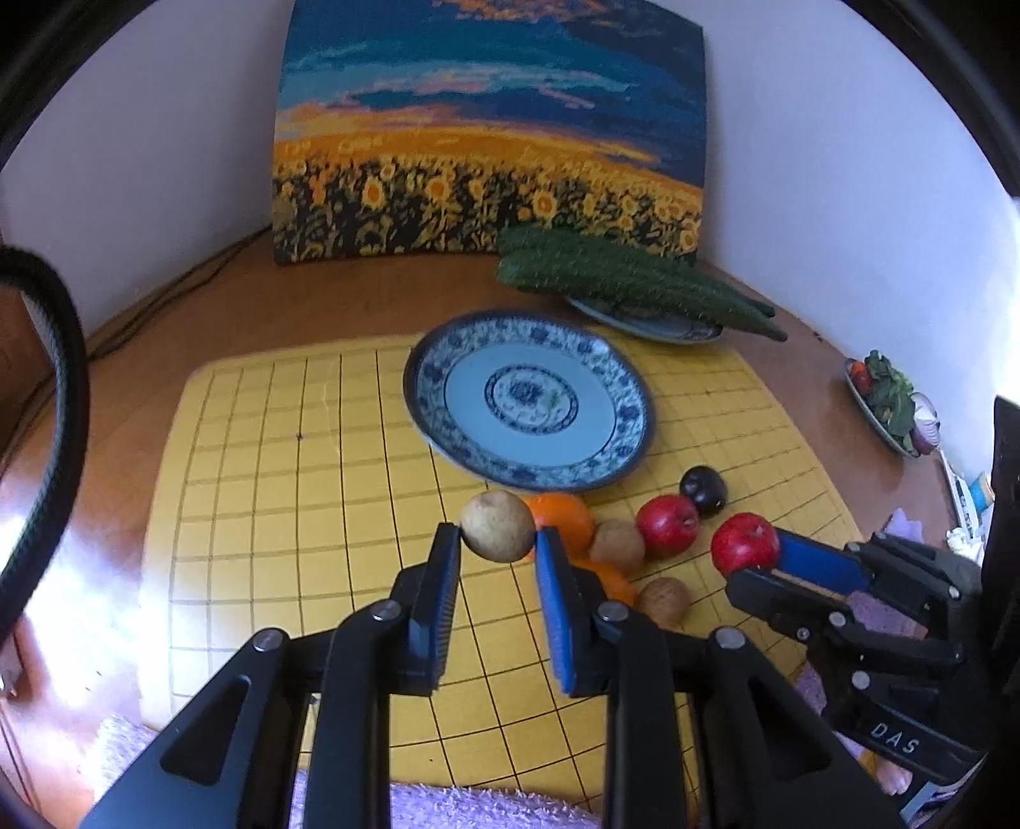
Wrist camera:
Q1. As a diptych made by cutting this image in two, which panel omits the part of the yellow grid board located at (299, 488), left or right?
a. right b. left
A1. a

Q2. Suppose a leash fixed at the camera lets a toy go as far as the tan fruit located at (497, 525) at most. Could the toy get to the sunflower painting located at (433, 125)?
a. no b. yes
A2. a

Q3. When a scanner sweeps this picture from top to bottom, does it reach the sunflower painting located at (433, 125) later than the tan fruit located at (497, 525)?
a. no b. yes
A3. a

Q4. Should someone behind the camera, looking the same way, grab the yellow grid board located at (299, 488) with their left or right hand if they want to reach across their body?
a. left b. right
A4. b

